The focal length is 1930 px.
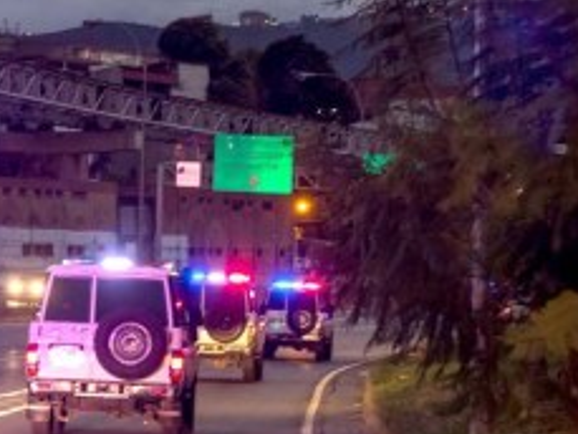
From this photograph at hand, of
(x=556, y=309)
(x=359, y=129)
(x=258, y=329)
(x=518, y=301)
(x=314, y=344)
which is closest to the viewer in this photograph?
(x=556, y=309)

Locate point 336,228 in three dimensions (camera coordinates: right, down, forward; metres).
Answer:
(0.48, 0.11, 19.64)

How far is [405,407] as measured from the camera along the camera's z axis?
27.3m

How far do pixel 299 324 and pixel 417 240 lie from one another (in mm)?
30458

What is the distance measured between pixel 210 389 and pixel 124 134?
40.1 m

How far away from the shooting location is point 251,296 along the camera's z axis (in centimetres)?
3806

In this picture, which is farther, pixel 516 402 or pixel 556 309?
pixel 516 402

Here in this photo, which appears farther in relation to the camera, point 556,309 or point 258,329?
point 258,329

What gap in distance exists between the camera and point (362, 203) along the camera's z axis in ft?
58.8

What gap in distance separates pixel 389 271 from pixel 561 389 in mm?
2181

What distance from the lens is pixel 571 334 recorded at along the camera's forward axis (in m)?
9.69

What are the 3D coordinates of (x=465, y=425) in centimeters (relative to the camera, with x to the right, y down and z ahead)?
(200, 237, 2235)

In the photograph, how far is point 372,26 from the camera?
1862 cm

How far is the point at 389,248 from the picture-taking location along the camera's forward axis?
691 inches

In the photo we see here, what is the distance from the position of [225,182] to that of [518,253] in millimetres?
46759

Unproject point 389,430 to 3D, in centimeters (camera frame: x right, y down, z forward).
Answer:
(122, 260, 2388)

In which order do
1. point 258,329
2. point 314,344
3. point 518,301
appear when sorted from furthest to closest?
point 314,344
point 258,329
point 518,301

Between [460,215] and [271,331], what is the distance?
31573 mm

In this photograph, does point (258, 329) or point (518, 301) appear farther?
point (258, 329)

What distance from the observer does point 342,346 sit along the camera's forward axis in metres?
57.8

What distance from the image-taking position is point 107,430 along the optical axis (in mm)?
25718

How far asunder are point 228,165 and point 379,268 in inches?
1621

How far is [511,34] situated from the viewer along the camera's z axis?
1048 centimetres
